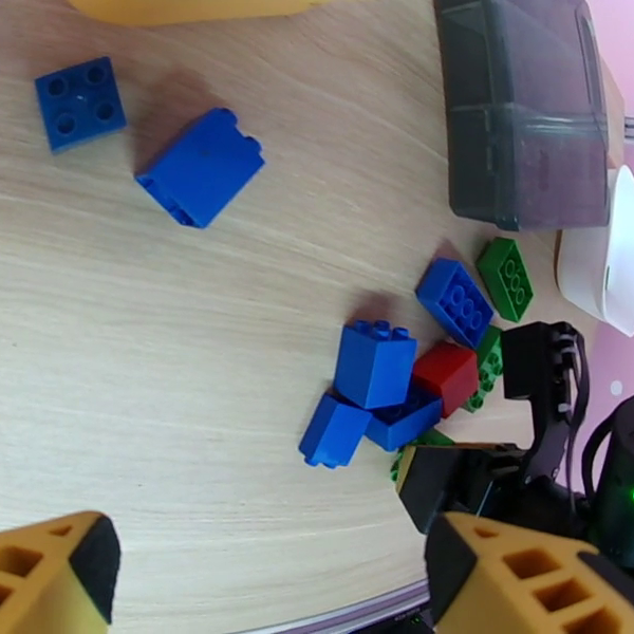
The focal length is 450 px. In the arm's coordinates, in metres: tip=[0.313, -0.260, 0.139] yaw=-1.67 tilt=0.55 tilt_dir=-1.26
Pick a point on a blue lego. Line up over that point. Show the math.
Blue lego: at (196, 178)
Spot straight below the gripper: (134, 361)
Gap right in the picture ≈ 0.021 m
Gap up in the picture ≈ 0.080 m
Picture right, in the arm's axes = (cos(yaw), sin(yaw)) = (cos(-1.67), sin(-1.67)) = (-0.099, -0.995)
Picture up, in the arm's axes = (-sin(yaw), cos(yaw)) = (0.995, -0.099)
Move = gap right * picture right + gap up * picture up = 0.021 * (-0.099, -0.995) + 0.080 * (0.995, -0.099) = (0.078, -0.029) m
Goal = tip + move = (0.313, -0.260) + (0.078, -0.029) = (0.391, -0.289) m
Distance to move = sqrt(0.078^2 + (-0.029)^2) = 0.083 m
Lined up before the move (within 0.02 m)? 0.083 >= 0.02, so no
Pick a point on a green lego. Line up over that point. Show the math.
Green lego: at (501, 266)
Spot straight below the gripper: (134, 361)
Gap right in the picture ≈ 0.245 m
Gap up in the picture ≈ 0.034 m
Picture right, in the arm's axes = (cos(yaw), sin(yaw)) = (cos(-1.67), sin(-1.67)) = (-0.099, -0.995)
Picture up, in the arm's axes = (-sin(yaw), cos(yaw)) = (0.995, -0.099)
Move = gap right * picture right + gap up * picture up = 0.245 * (-0.099, -0.995) + 0.034 * (0.995, -0.099) = (0.010, -0.247) m
Goal = tip + move = (0.313, -0.260) + (0.010, -0.247) = (0.323, -0.507) m
Distance to move = sqrt(0.010^2 + (-0.247)^2) = 0.247 m
Lined up before the move (within 0.02 m)? 0.247 >= 0.02, so no
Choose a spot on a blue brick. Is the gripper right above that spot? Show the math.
Blue brick: at (448, 294)
Spot straight below the gripper: (134, 361)
Gap right in the picture ≈ 0.188 m
Gap up in the picture ≈ 0.018 m
Picture right, in the arm's axes = (cos(yaw), sin(yaw)) = (cos(-1.67), sin(-1.67)) = (-0.099, -0.995)
Picture up, in the arm's axes = (-sin(yaw), cos(yaw)) = (0.995, -0.099)
Move = gap right * picture right + gap up * picture up = 0.188 * (-0.099, -0.995) + 0.018 * (0.995, -0.099) = (-0.001, -0.189) m
Goal = tip + move = (0.313, -0.260) + (-0.001, -0.189) = (0.312, -0.449) m
Distance to move = sqrt((-0.001)^2 + (-0.189)^2) = 0.189 m
Lined up (within 0.02 m)? 0.189 >= 0.02, so no
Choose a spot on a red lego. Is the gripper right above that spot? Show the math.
Red lego: at (445, 369)
Spot straight below the gripper: (134, 361)
Gap right in the picture ≈ 0.189 m
Gap up in the picture ≈ -0.031 m
Picture right, in the arm's axes = (cos(yaw), sin(yaw)) = (cos(-1.67), sin(-1.67)) = (-0.099, -0.995)
Picture up, in the arm's axes = (-sin(yaw), cos(yaw)) = (0.995, -0.099)
Move = gap right * picture right + gap up * picture up = 0.189 * (-0.099, -0.995) + (-0.031) * (0.995, -0.099) = (-0.050, -0.185) m
Goal = tip + move = (0.313, -0.260) + (-0.050, -0.185) = (0.263, -0.445) m
Distance to move = sqrt((-0.050)^2 + (-0.185)^2) = 0.192 m
Lined up (within 0.02 m)? 0.192 >= 0.02, so no
